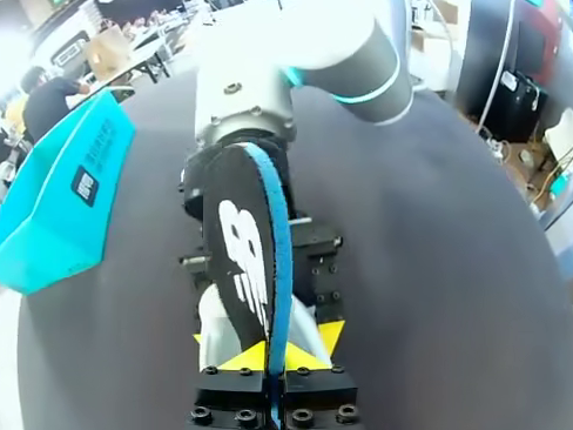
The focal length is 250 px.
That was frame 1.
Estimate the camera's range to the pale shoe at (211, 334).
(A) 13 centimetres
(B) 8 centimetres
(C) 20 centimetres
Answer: A
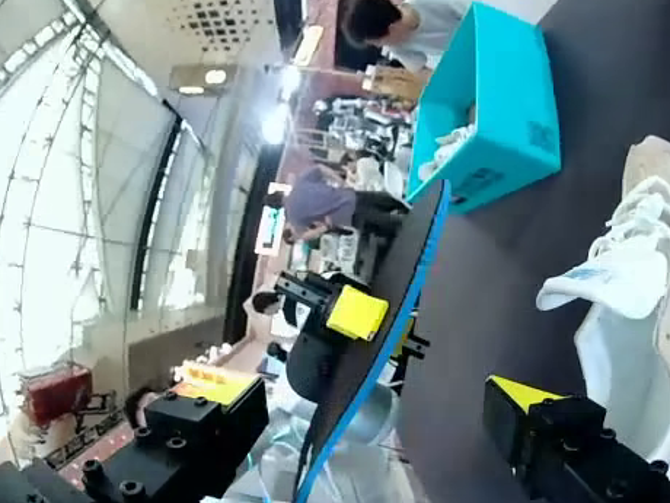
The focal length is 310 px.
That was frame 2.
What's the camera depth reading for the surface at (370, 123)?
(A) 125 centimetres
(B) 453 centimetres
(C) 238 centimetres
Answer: B
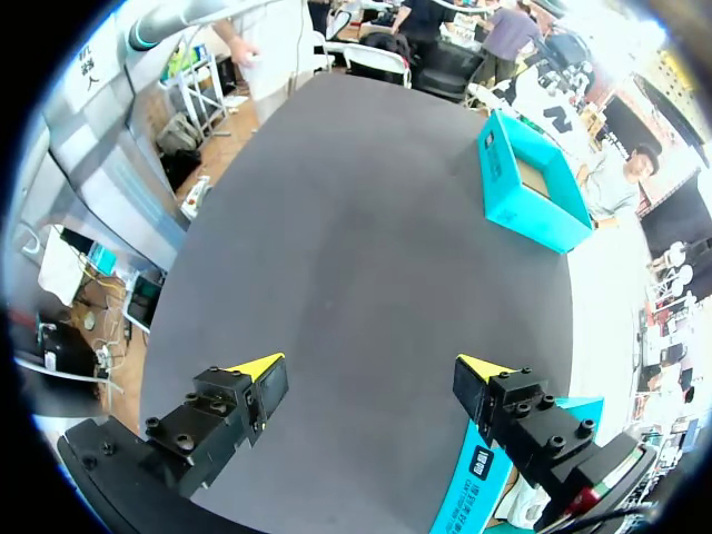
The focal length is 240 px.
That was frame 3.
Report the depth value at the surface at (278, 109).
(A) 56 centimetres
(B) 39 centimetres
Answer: A
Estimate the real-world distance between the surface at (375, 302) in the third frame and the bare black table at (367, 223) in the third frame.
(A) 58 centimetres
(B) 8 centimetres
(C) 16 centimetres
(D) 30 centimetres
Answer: C
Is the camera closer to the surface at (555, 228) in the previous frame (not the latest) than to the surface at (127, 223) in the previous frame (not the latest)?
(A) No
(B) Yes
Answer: B
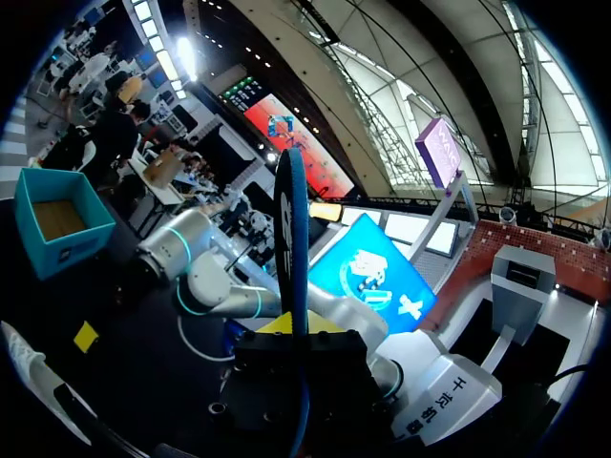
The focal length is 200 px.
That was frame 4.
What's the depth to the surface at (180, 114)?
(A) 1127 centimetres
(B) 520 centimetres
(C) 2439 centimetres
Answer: B
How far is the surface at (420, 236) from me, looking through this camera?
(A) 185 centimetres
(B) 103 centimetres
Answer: A
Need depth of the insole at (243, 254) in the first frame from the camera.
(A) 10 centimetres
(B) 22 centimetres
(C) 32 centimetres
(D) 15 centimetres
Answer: A
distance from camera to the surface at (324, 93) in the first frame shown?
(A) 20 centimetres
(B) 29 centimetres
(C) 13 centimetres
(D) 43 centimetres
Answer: D
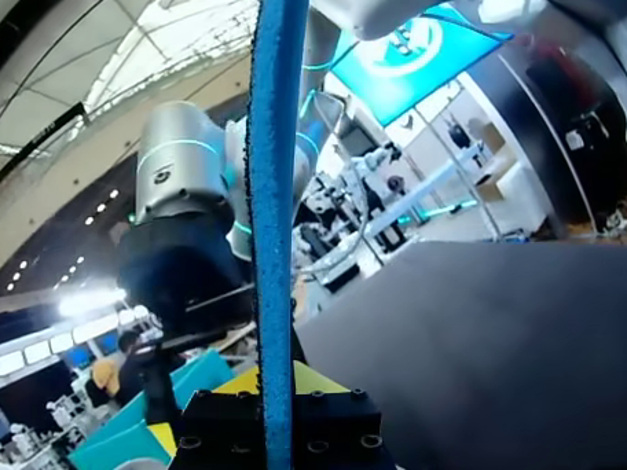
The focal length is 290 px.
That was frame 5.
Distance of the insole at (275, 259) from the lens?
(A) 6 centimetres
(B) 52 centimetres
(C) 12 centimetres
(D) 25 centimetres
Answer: A
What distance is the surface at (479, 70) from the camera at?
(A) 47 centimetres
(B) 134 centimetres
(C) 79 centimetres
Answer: B
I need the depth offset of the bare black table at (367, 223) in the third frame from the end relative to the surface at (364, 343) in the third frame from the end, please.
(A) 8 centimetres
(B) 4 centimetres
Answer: A
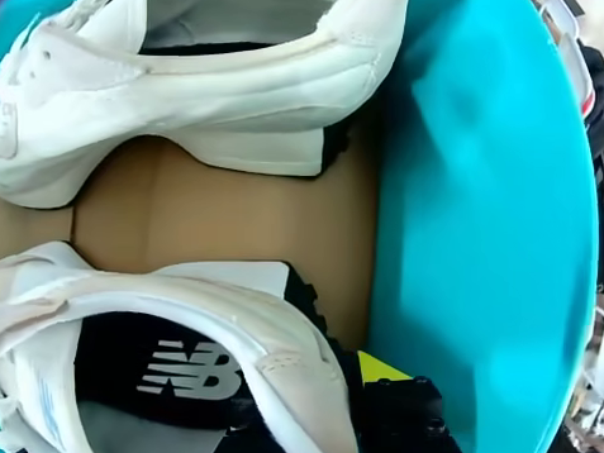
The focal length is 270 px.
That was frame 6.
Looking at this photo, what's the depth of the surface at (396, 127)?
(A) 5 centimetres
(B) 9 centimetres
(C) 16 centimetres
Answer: C
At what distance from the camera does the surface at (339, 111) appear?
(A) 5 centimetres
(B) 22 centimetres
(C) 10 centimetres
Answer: C
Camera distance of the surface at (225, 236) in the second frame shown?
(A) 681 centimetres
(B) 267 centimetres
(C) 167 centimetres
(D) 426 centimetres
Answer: A
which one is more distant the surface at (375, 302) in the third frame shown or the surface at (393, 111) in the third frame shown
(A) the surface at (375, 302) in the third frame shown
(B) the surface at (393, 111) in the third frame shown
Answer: B
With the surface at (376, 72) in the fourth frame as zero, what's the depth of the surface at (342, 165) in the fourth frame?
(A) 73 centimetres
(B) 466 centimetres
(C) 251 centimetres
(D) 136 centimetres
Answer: C
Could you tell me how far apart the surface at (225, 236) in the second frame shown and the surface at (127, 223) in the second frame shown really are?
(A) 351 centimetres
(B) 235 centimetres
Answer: B
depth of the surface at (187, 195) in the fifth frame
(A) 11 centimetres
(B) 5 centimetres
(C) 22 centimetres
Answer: C
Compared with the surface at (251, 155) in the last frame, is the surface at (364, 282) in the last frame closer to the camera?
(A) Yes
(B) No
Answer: B
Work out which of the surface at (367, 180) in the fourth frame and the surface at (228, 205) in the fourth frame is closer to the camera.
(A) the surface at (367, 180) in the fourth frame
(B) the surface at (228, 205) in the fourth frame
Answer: B
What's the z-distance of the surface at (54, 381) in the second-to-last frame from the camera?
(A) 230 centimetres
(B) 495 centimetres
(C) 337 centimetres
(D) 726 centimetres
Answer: C
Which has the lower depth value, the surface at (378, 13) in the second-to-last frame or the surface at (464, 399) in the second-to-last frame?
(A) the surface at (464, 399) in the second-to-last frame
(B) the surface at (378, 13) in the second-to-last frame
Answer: A
